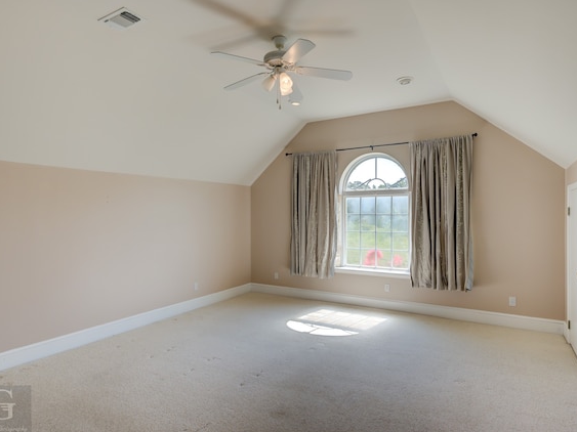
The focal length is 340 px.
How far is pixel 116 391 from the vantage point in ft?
9.34

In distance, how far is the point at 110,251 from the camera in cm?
423

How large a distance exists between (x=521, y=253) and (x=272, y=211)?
3.86 metres

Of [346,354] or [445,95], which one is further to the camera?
[445,95]

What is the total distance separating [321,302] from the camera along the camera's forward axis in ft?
18.3

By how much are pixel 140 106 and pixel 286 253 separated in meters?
3.37

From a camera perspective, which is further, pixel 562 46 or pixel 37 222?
pixel 37 222

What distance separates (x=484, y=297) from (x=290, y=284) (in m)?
3.02

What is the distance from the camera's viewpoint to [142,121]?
3818mm

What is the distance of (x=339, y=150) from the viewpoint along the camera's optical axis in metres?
5.50

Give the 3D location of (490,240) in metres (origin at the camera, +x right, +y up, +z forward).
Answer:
(2.65, -0.31, 4.35)

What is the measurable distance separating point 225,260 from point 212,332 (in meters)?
1.82

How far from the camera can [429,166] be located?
182 inches

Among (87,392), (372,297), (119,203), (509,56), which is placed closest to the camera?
(509,56)

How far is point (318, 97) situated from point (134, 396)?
3.84 m

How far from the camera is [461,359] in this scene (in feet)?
10.9

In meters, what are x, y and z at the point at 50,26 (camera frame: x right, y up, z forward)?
(-1.72, 1.38, 2.54)

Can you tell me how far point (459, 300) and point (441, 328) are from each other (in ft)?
1.88

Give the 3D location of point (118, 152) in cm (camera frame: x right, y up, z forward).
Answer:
(-196, 74, 401)

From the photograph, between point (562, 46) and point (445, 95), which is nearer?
point (562, 46)

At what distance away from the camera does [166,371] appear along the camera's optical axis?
3.20 metres

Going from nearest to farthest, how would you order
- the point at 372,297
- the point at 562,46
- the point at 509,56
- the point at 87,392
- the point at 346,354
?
the point at 562,46, the point at 509,56, the point at 87,392, the point at 346,354, the point at 372,297

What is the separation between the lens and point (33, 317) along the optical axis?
11.6 feet
